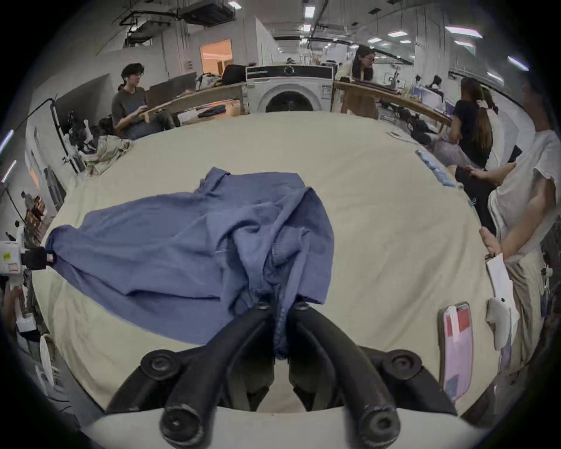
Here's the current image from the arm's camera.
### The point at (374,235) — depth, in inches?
8.9 inches

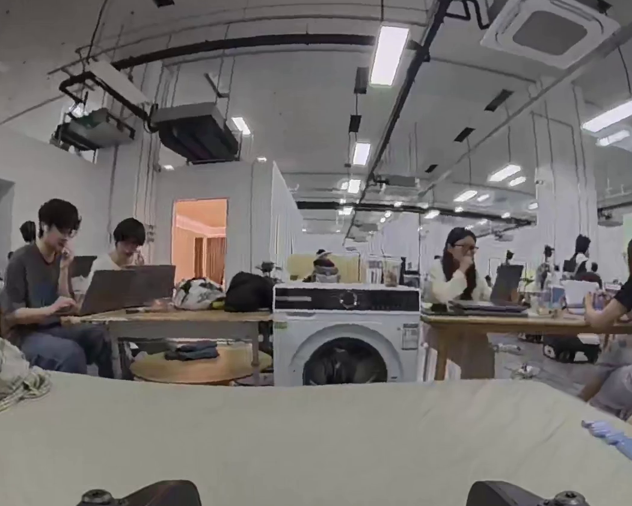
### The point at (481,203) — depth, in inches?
314.5 inches

